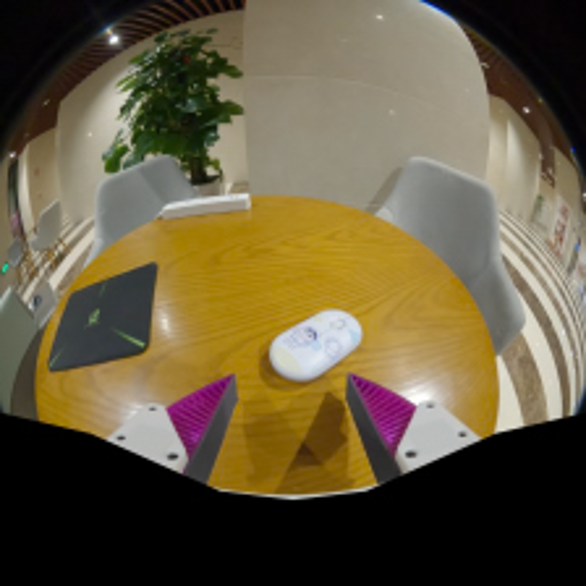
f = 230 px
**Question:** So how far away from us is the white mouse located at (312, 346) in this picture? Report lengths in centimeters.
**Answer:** Looks like 22.0 cm.

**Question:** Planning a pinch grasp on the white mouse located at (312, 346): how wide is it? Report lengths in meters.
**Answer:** About 0.054 m, judging by the image.

